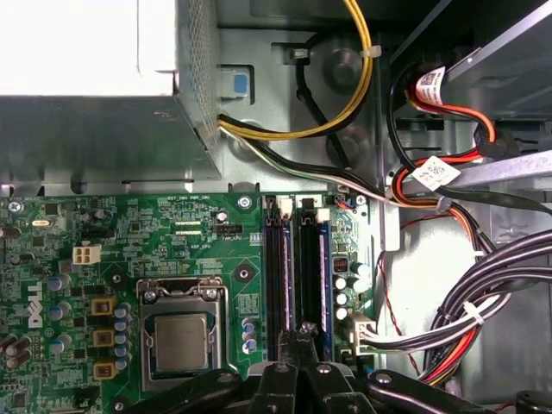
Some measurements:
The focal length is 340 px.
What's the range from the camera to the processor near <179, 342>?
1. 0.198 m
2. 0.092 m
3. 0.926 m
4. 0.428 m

1

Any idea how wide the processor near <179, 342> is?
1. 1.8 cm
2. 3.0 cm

2

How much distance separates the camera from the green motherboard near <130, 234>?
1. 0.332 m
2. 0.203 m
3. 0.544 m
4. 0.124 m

2

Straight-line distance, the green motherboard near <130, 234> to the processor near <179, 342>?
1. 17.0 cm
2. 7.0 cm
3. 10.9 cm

2

